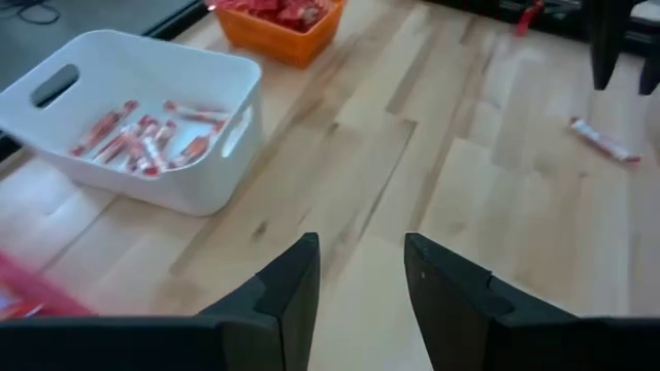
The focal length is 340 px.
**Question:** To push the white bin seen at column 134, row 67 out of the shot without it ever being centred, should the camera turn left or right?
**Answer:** right

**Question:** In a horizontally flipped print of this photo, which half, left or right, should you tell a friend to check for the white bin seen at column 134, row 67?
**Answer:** right

